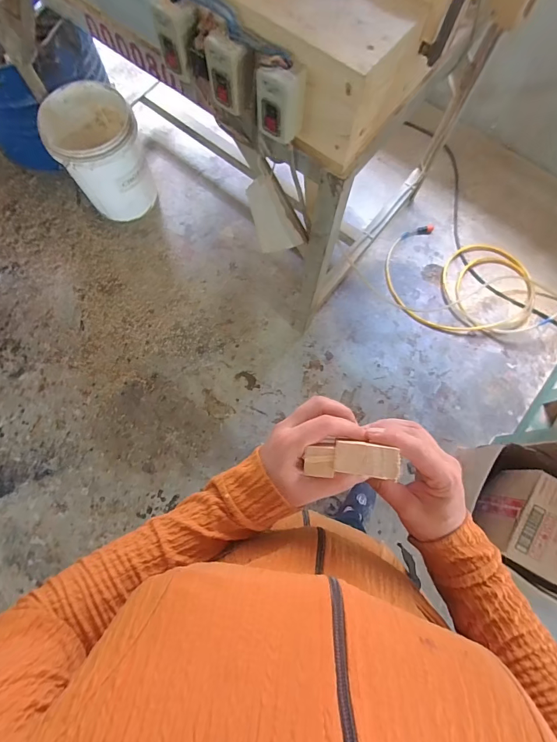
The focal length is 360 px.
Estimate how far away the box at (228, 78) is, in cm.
58.1
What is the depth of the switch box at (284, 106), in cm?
56.4
